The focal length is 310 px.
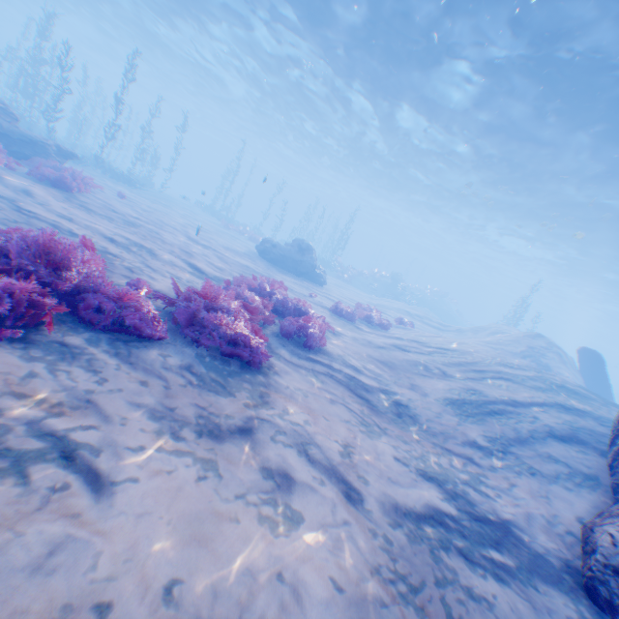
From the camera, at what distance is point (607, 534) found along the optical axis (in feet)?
11.4

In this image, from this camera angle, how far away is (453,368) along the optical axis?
9.05m

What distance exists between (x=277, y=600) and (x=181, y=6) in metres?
31.5

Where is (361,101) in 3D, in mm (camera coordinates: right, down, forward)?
(3709, -14942, 22188)

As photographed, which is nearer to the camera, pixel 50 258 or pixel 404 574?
pixel 404 574

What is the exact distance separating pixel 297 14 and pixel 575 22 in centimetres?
1311

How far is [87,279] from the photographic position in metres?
4.35

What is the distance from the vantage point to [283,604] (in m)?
2.06

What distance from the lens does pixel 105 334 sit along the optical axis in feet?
13.1

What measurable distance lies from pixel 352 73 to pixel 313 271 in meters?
12.6

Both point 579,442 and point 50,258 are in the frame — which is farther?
point 579,442

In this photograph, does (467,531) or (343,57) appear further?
(343,57)

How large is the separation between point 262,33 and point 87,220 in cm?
1932

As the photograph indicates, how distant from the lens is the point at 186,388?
3.72m

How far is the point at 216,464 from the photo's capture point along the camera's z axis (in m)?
2.87

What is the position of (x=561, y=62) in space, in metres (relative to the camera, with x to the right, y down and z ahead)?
(9.86, -9.67, 12.11)

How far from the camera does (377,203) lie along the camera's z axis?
50.8 meters

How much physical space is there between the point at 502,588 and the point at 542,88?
728 inches

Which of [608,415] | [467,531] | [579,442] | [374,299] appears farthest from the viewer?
[374,299]

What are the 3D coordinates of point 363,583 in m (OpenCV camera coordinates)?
(0.43, 2.18, 2.46)

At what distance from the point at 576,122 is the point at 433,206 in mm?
23594

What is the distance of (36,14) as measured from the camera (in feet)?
135

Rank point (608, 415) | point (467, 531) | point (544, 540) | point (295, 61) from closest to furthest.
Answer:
point (467, 531) < point (544, 540) < point (608, 415) < point (295, 61)
